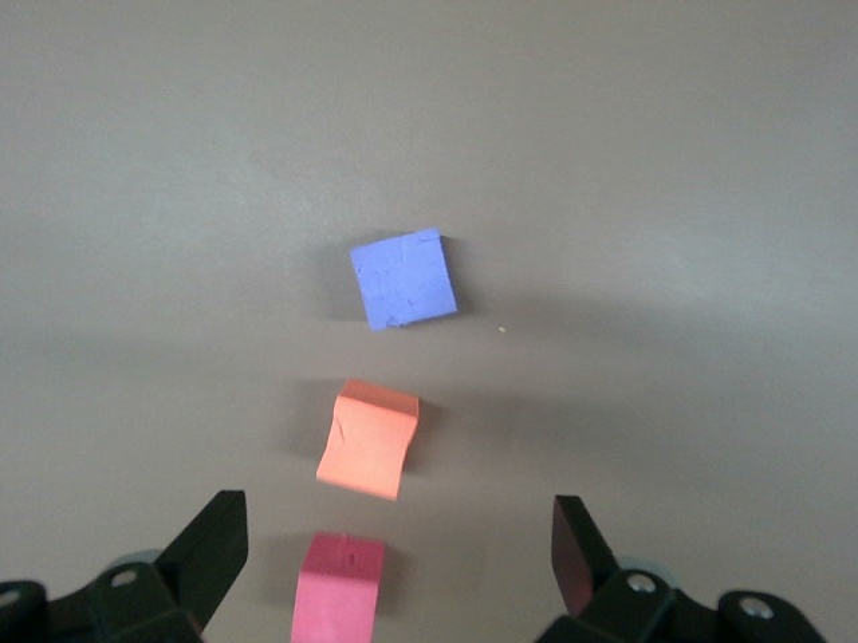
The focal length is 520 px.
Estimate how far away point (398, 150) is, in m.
0.397
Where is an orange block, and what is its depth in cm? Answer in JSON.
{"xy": [369, 438], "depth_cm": 36.8}
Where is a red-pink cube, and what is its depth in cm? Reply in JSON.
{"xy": [341, 590], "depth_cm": 38.0}
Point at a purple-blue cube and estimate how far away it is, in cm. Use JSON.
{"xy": [402, 277], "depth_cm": 35.3}
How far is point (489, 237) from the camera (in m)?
0.408
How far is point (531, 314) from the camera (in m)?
0.417
